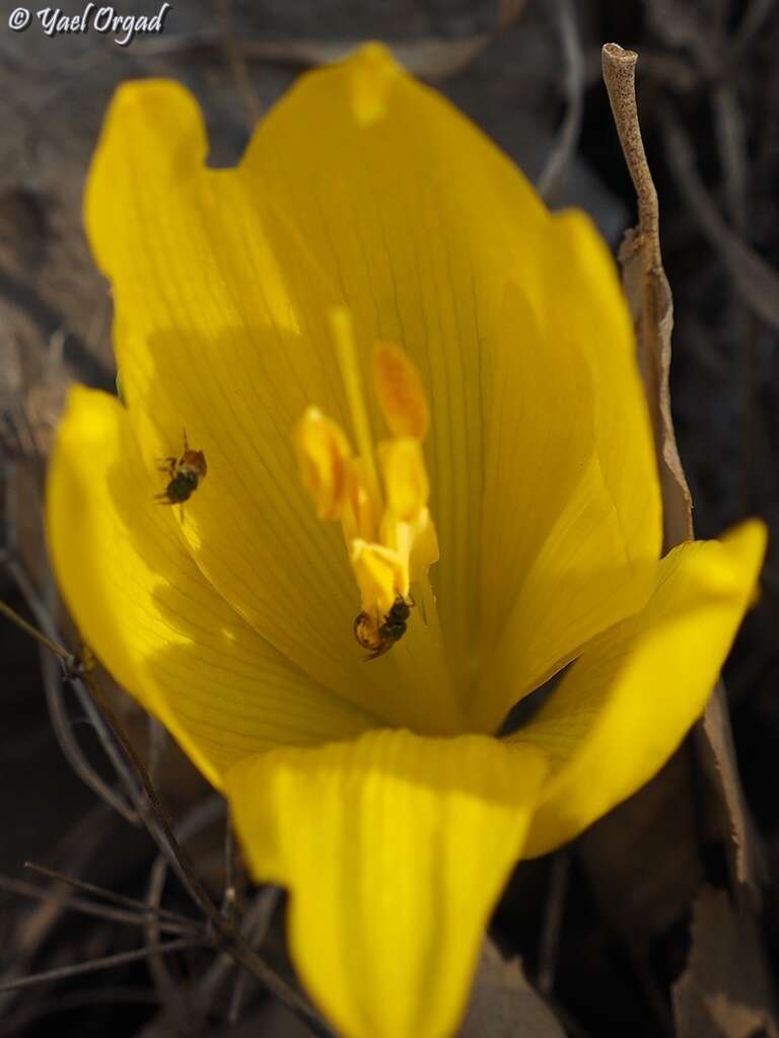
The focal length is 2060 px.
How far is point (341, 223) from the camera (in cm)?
14.5
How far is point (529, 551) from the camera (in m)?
0.15
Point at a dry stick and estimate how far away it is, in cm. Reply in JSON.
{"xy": [657, 392], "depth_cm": 15.1}
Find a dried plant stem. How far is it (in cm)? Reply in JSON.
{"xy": [634, 143], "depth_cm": 14.1}
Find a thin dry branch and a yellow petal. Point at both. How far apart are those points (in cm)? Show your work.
Thin dry branch: pixel (647, 289), depth ≈ 14.9 cm
Yellow petal: pixel (242, 353), depth ≈ 14.8 cm
Gap in the image plane ≈ 3.0 cm
Depth gap = 14.9 - 14.8 = 0.1 cm
Distance = √(gap in the image plane² + depth gap²) = √(3.0² + 0.1²) = 3.0 cm
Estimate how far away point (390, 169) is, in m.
0.14
